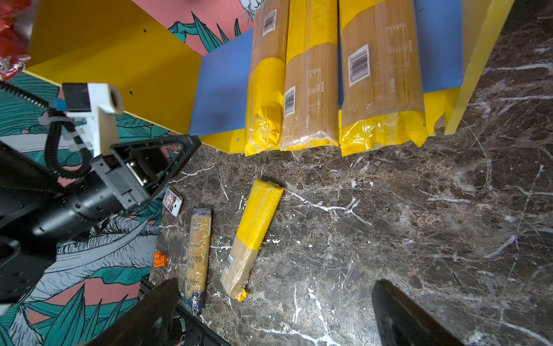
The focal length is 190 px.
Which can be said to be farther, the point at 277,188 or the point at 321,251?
the point at 277,188

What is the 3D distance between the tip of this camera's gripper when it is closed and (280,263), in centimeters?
35.6

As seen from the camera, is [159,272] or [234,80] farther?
[159,272]

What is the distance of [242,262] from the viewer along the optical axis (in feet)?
1.458

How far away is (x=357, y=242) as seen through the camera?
0.348 m

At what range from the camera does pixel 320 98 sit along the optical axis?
0.248 m

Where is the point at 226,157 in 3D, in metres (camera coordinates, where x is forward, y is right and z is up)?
(0.596, -0.144, 0.057)

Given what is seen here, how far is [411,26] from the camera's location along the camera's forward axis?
209 millimetres

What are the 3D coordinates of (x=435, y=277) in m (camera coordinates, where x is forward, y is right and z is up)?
(0.282, 0.236, -0.136)

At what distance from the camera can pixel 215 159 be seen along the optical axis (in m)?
0.628

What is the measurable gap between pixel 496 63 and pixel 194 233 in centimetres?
70.6

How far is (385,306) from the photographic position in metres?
0.083

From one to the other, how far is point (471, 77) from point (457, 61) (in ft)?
0.079

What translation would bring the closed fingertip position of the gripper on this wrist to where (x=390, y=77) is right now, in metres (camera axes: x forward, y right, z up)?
(0.105, 0.121, 0.147)

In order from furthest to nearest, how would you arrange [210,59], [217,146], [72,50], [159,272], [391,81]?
[159,272], [217,146], [210,59], [72,50], [391,81]

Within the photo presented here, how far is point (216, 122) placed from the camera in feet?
1.367

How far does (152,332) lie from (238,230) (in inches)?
16.24

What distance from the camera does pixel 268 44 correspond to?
0.312 metres

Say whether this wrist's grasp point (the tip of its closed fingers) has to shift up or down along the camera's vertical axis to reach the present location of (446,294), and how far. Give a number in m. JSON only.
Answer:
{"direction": "down", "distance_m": 0.102}

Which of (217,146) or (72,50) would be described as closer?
(72,50)

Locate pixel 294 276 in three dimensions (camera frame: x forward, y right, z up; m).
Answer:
(0.405, 0.043, -0.193)

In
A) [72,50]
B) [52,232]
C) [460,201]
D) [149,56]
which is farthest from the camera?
[149,56]

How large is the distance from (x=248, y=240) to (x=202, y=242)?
7.40 inches

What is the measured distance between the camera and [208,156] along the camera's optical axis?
65.1 centimetres

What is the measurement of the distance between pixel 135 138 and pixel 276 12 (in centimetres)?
68.4

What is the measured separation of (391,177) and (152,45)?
0.533 metres

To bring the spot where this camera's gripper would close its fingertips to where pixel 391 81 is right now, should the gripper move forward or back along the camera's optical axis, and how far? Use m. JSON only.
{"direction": "forward", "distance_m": 0.104}
